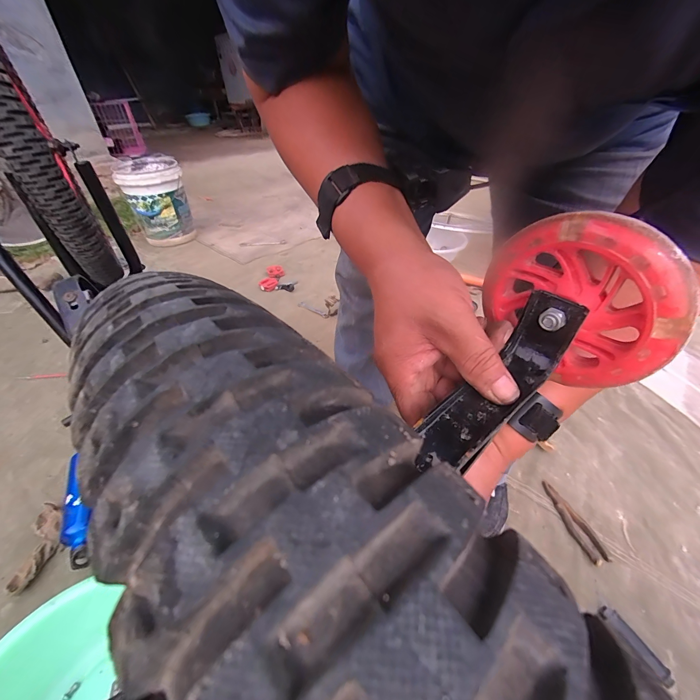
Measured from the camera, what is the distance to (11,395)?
3.054 ft

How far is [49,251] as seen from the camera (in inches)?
64.00

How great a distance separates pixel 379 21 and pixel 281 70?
0.637 feet

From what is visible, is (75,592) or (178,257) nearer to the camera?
(75,592)

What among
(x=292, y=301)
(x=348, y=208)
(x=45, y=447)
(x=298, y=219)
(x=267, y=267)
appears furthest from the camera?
(x=298, y=219)

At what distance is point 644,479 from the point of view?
76.4cm

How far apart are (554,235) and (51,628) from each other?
2.514ft

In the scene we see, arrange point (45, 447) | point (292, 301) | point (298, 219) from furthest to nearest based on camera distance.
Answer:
point (298, 219), point (292, 301), point (45, 447)

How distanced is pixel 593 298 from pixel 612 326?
2.0 centimetres

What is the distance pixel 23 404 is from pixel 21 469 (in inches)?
10.59

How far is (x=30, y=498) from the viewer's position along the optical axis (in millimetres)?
699

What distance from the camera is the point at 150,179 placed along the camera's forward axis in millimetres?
1465

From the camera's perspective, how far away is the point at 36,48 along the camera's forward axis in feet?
4.39

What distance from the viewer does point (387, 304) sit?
0.672ft

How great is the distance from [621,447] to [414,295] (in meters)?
0.98

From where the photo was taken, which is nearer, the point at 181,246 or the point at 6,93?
the point at 6,93

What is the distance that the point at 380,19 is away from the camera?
0.33 metres

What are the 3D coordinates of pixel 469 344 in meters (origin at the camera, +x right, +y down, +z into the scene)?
(0.071, -0.003, 0.185)

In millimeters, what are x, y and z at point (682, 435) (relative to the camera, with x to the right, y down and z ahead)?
(927, 238, 866)

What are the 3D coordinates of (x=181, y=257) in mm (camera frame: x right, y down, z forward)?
(-842, -460, 1553)

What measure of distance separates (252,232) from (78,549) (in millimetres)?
1585

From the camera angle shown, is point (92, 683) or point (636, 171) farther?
point (92, 683)

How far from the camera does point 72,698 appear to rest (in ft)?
1.53
